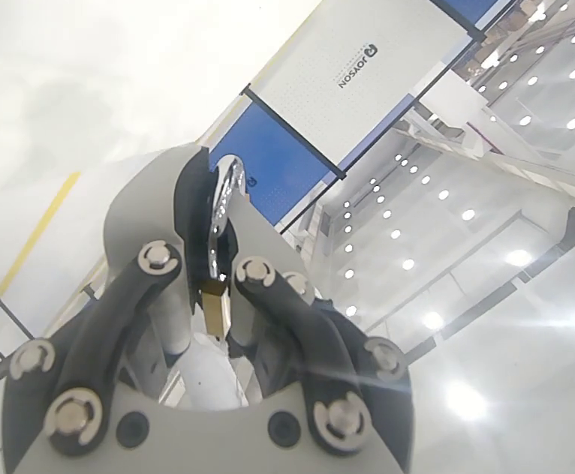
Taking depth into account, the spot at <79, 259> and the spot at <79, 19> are 3.50m apart.
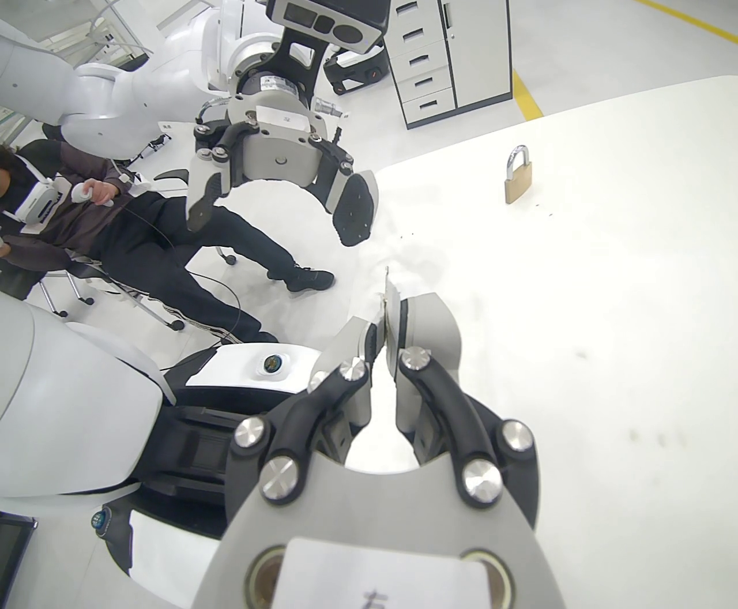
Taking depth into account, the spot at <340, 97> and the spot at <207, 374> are 3.22m apart.
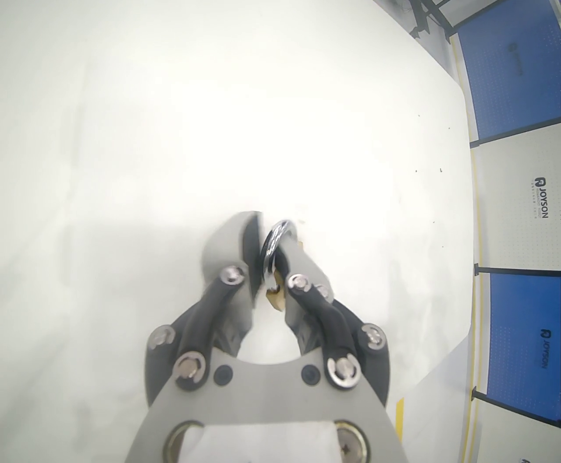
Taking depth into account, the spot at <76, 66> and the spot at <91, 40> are 0.02m apart.
